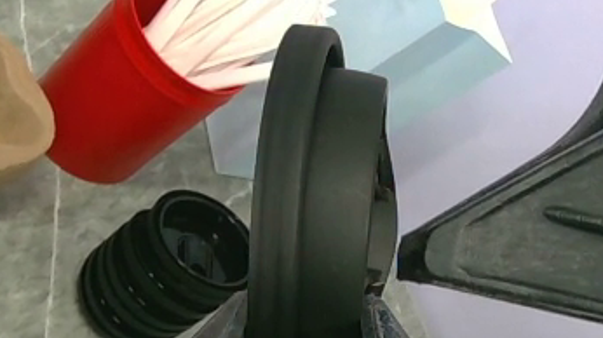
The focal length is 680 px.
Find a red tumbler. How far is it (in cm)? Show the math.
Location: (121, 101)
Opposite edges: (89, 26), (176, 138)
Span in pixels = sqrt((176 - 89)^2 + (138 - 26)^2) = 142 px
True span ≈ 9.8 cm
Depth = focal length * true span / span in pixels = 680 * 9.8 / 142 = 46.9 cm
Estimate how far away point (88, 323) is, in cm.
50.2
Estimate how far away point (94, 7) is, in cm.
62.5
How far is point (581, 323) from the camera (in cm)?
75.6
